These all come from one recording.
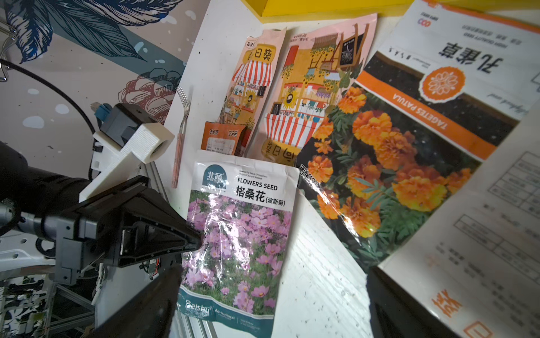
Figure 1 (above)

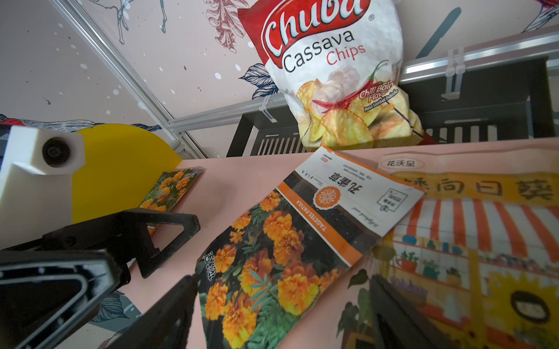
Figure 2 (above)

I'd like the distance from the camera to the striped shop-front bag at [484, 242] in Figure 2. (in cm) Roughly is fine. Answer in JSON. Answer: {"value_cm": 10}
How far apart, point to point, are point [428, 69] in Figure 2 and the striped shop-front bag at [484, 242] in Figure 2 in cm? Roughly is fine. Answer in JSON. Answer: {"value_cm": 19}
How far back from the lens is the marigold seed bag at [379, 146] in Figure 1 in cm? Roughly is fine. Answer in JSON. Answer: {"value_cm": 15}
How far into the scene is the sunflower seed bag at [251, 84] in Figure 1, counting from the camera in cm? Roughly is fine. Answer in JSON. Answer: {"value_cm": 29}
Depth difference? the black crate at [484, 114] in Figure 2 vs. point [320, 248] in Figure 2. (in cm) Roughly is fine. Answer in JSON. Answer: {"value_cm": 8}
